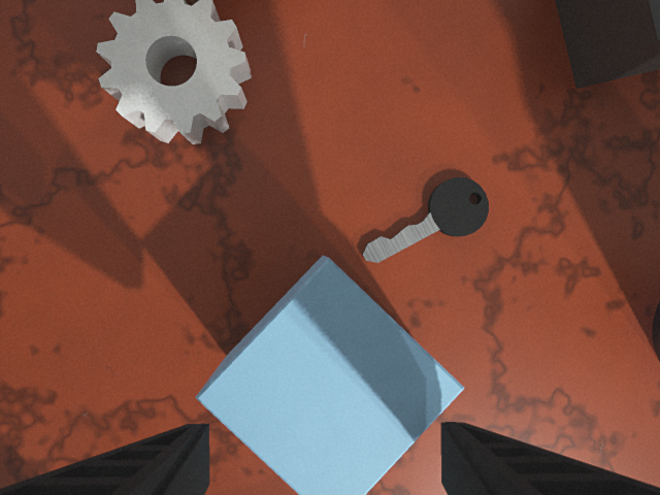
Prompt: How far does the block at [328, 387] sit from the key at [440, 217] (cm)?
Response: It comes to 7.0 cm.

Prompt: the camera and the block at [328, 387] more than 6.2 cm apart? Answer yes or no.
Response: yes

Prompt: How far is the spot at [505, 398] from where the picture was taken (cm)?
Response: Approximately 16.0 cm.

Prompt: The gear at [163, 43] is how far from the spot at [505, 398] (cm)?
Response: Somewhere around 15.4 cm.

